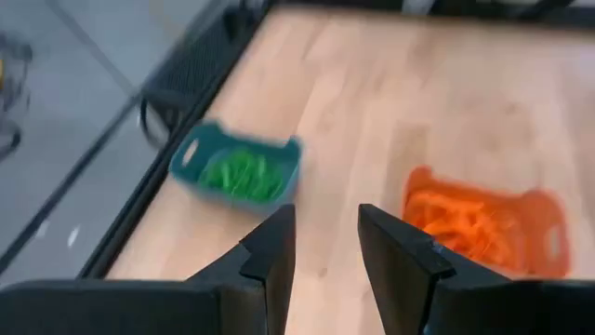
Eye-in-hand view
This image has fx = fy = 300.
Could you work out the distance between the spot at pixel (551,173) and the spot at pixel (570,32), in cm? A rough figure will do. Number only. 32
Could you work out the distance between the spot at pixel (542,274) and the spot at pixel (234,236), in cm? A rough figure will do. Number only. 32
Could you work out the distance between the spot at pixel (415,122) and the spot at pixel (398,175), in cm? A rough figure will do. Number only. 10
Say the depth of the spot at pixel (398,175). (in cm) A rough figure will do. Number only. 40
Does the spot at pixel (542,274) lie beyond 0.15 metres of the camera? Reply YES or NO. YES
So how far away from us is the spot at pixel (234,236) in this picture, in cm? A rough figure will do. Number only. 37
